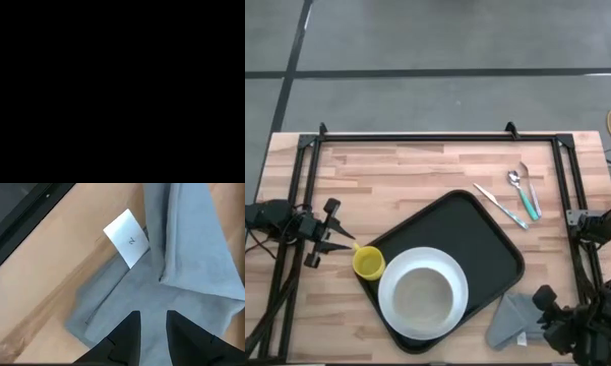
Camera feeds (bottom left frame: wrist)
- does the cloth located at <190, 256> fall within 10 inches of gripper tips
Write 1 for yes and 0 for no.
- 1
